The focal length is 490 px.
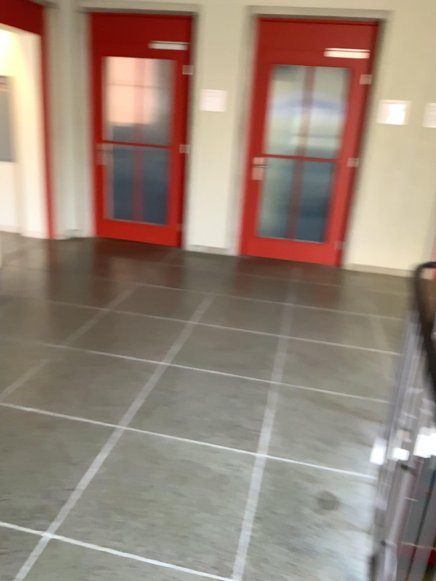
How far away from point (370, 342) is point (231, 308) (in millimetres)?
1091

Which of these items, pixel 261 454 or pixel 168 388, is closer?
pixel 261 454

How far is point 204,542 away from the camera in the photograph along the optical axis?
177 centimetres

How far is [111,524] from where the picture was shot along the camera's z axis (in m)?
1.81

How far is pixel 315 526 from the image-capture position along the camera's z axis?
1880 mm

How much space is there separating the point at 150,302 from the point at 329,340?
4.72ft

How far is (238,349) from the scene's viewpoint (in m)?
3.26

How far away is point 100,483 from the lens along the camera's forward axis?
201 centimetres

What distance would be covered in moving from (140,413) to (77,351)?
79cm

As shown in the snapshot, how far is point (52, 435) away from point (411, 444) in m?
1.57

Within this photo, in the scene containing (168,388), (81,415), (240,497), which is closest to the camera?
(240,497)

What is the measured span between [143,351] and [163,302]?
88 centimetres

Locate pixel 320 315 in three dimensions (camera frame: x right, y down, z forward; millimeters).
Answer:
(817, 215, 3945)

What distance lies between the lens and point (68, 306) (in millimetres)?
3738

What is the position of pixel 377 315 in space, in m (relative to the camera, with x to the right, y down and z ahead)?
(1.30, 0.22, 4.02)

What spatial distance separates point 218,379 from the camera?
288cm

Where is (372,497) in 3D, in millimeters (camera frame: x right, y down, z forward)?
(642, 871, 2045)

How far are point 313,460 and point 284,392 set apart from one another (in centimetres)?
59

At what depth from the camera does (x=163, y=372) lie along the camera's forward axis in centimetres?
290

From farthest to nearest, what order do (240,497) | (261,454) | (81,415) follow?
(81,415)
(261,454)
(240,497)

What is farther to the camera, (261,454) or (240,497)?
(261,454)

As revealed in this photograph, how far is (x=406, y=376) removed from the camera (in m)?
2.08
